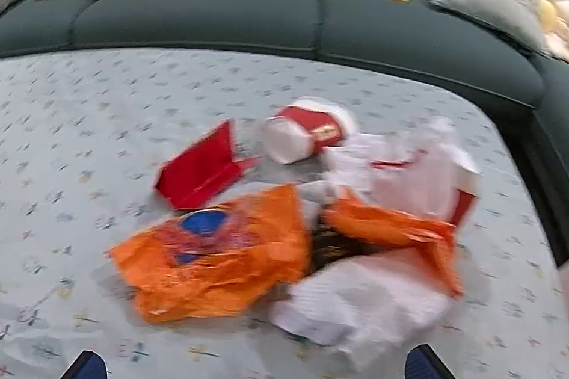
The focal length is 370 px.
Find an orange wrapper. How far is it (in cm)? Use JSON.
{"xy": [216, 261], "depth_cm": 27.5}
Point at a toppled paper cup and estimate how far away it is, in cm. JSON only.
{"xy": [300, 135], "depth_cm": 34.6}
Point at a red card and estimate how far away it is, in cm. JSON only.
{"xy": [201, 174], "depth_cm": 34.1}
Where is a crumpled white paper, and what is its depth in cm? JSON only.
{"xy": [360, 309], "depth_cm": 22.2}
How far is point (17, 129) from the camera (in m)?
0.41
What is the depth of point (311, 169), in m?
0.38
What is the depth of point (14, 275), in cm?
28.2
